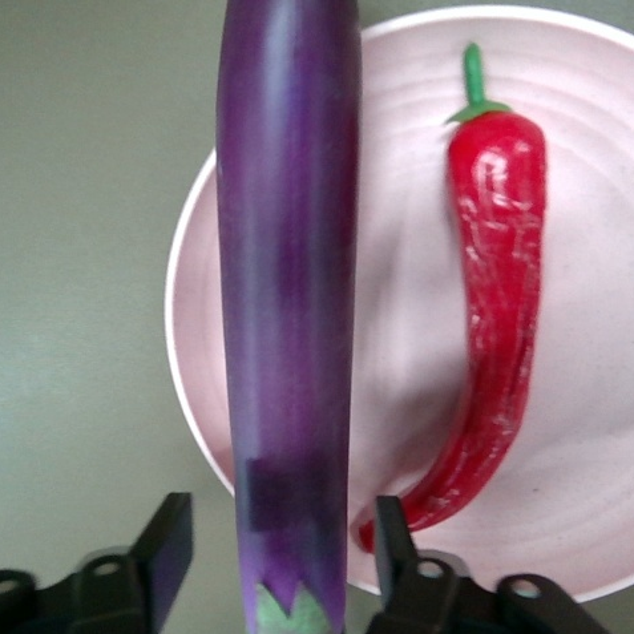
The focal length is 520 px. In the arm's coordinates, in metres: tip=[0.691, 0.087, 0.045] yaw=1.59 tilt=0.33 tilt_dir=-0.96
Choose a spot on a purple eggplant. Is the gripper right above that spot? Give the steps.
Purple eggplant: pixel (289, 93)
Going straight down, the gripper lands at: (282, 519)
Offset right in the image ≈ 0.011 m
Offset up in the image ≈ 0.123 m
Image right, in the arm's axes = (cos(yaw), sin(yaw)) = (cos(1.59), sin(1.59)) = (-0.019, 1.000)
Image up, in the arm's axes = (-sin(yaw), cos(yaw)) = (-1.000, -0.019)
Move = offset right × image right + offset up × image up = 0.011 × (-0.019, 1.000) + 0.123 × (-1.000, -0.019) = (-0.123, 0.009) m
Target = tip + move = (0.691, 0.087) + (-0.123, 0.009) = (0.568, 0.096) m
Length of the move = √((-0.123)² + 0.009²) = 0.123 m
Lined up (within 0.02 m)? 0.123 ≥ 0.02, so no
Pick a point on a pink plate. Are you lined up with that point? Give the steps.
Pink plate: pixel (613, 484)
Going straight down, the gripper lands at: (282, 519)
Offset right in the image ≈ 0.105 m
Offset up in the image ≈ 0.003 m
Image right, in the arm's axes = (cos(yaw), sin(yaw)) = (cos(1.59), sin(1.59)) = (-0.019, 1.000)
Image up, in the arm's axes = (-sin(yaw), cos(yaw)) = (-1.000, -0.019)
Move = offset right × image right + offset up × image up = 0.105 × (-0.019, 1.000) + 0.003 × (-1.000, -0.019) = (-0.005, 0.105) m
Target = tip + move = (0.691, 0.087) + (-0.005, 0.105) = (0.686, 0.192) m
Length of the move = √((-0.005)² + 0.105²) = 0.105 m
Lined up (within 0.02 m)? 0.105 ≥ 0.02, so no
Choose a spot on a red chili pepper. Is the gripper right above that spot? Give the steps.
Red chili pepper: pixel (495, 153)
Going straight down, the gripper lands at: (282, 519)
Offset right in the image ≈ 0.058 m
Offset up in the image ≈ 0.110 m
Image right, in the arm's axes = (cos(yaw), sin(yaw)) = (cos(1.59), sin(1.59)) = (-0.019, 1.000)
Image up, in the arm's axes = (-sin(yaw), cos(yaw)) = (-1.000, -0.019)
Move = offset right × image right + offset up × image up = 0.058 × (-0.019, 1.000) + 0.110 × (-1.000, -0.019) = (-0.111, 0.056) m
Target = tip + move = (0.691, 0.087) + (-0.111, 0.056) = (0.580, 0.143) m
Length of the move = √((-0.111)² + 0.056²) = 0.124 m
Lined up (within 0.02 m)? 0.124 ≥ 0.02, so no
